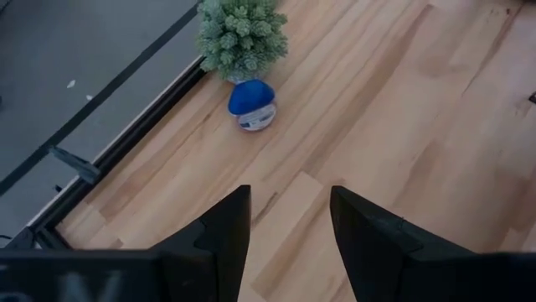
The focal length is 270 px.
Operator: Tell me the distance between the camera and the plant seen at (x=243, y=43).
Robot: 38.5 cm
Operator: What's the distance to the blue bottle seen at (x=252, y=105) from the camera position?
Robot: 38.1 cm
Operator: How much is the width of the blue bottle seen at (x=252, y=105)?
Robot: 6.8 cm
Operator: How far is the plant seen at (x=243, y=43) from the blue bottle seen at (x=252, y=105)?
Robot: 9.0 cm
